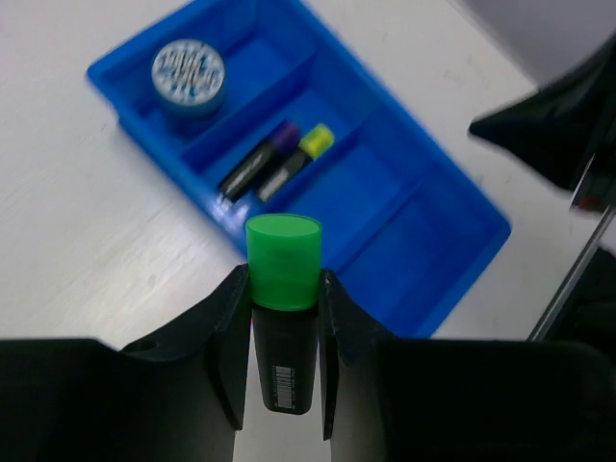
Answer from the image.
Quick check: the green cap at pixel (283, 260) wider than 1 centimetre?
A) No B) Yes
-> B
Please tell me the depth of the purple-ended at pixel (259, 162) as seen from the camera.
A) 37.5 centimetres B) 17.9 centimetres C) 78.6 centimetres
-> A
